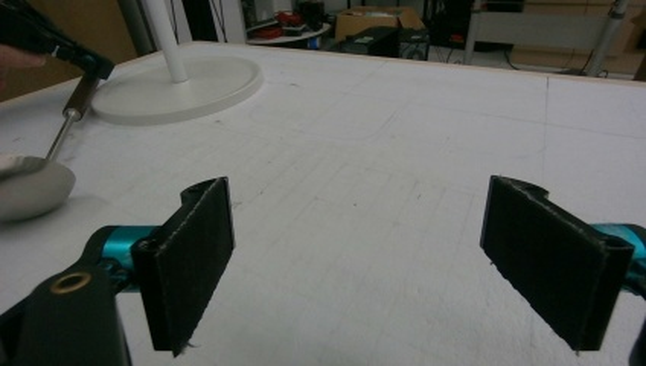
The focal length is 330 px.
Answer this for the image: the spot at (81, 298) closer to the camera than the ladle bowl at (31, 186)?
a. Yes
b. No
a
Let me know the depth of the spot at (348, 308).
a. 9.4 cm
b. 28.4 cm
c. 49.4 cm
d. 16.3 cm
d
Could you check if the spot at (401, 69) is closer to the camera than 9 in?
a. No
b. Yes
a
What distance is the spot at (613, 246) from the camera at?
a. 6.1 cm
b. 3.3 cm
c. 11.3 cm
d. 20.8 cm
a
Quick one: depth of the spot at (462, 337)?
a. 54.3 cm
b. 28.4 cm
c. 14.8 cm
c
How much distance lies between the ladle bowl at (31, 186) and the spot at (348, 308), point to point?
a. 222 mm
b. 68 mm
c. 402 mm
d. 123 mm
a
